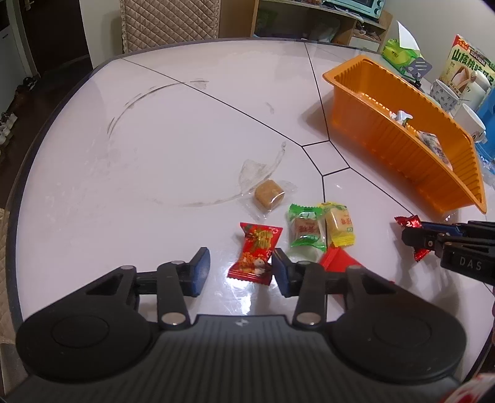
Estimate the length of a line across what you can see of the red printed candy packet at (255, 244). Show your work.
Actual size ~ 4.4 cm
Opposite edges: (248, 280), (260, 225)
Size in the image = sqrt((260 - 248)**2 + (280 - 225)**2) = 56 px
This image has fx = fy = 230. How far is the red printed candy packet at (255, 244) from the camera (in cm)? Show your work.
Distance = focal length * actual size / size in the image = 230 * 4.4 / 56 = 18.1 cm
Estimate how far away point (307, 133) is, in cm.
27.3
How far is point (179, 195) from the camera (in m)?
0.207
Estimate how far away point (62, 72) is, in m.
1.688
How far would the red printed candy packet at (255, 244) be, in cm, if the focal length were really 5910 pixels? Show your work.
Distance = focal length * actual size / size in the image = 5910 * 4.4 / 56 = 464.4 cm
